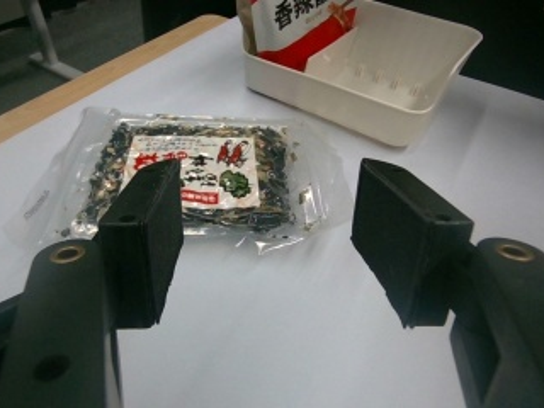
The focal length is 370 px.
The depth of pixel (410, 215) is 3.3 inches.
By my estimate, the cream tray at (361, 80) is 19.5 inches from the camera.
Of the two, the red pouch at (303, 29) and pixel (291, 259), the farther is the red pouch at (303, 29).
